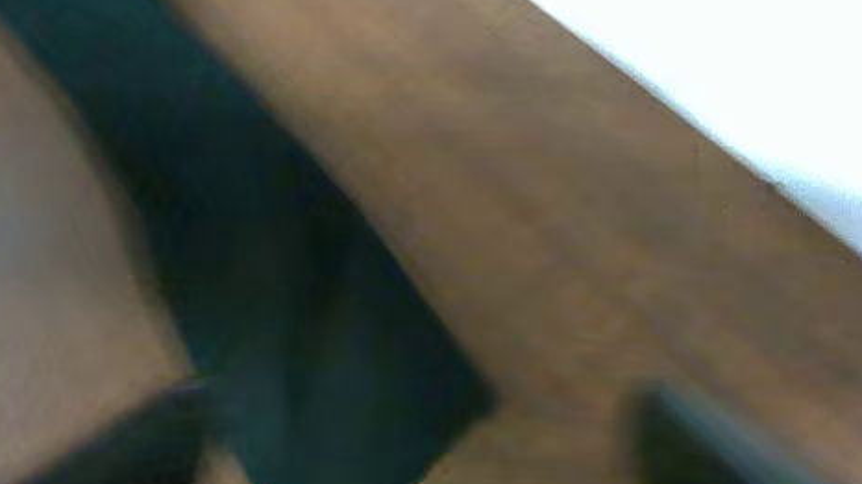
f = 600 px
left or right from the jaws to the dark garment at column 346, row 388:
left
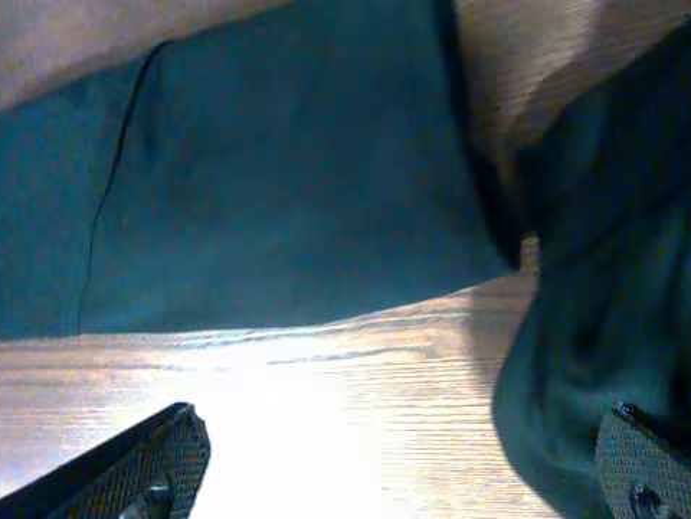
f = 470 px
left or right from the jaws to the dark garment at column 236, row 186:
left
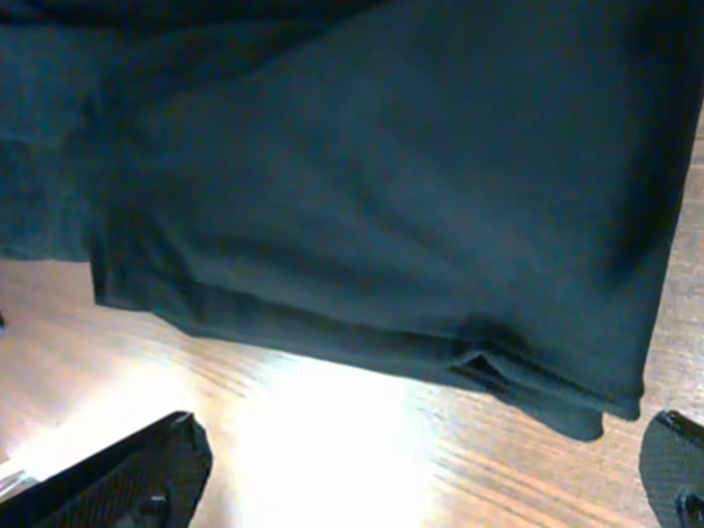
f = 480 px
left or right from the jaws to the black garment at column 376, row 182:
left
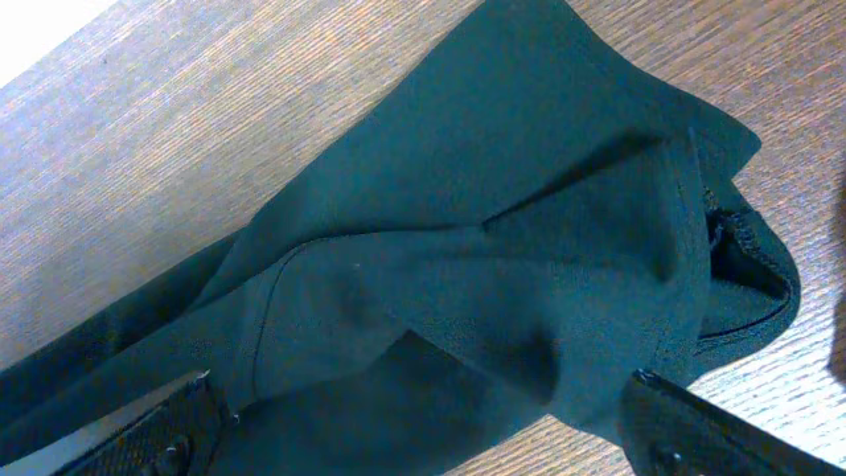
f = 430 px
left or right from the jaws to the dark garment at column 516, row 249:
right
